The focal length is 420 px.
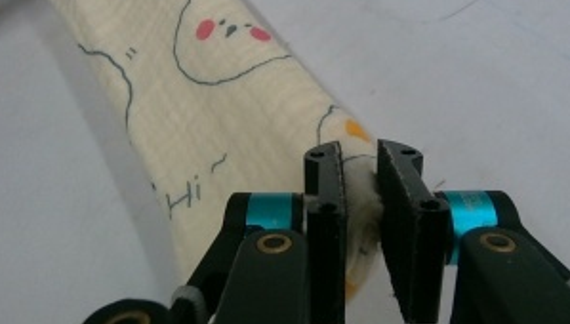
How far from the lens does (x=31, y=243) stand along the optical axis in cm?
18.5

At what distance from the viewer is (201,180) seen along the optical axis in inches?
4.99

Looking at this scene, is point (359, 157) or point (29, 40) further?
point (29, 40)

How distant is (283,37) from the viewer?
0.20 meters

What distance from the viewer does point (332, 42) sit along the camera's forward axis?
0.19 m

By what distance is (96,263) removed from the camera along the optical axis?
17.2 centimetres

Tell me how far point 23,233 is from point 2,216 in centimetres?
1.7

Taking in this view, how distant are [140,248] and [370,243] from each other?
108 millimetres

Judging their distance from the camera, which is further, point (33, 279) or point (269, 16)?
point (269, 16)

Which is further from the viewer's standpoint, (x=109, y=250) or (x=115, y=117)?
(x=115, y=117)

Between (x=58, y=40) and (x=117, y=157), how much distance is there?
95 mm

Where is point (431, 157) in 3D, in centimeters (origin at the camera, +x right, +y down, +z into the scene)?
(5.6, -0.2, 15.4)

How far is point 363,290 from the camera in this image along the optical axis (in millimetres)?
141

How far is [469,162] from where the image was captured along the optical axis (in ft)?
0.49

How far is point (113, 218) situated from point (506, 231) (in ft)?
0.52

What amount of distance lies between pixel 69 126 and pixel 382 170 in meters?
0.17

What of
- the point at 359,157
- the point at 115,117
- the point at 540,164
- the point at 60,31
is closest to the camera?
the point at 359,157

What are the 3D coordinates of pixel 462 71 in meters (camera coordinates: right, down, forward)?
(0.074, -0.038, 0.167)

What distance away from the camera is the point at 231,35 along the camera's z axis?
13.6cm

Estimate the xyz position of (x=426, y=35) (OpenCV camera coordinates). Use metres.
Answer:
(0.063, -0.056, 0.179)

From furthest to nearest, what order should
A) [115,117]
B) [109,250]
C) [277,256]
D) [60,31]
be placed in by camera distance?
[60,31] > [115,117] > [109,250] > [277,256]

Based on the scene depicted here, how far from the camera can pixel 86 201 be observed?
0.19 metres
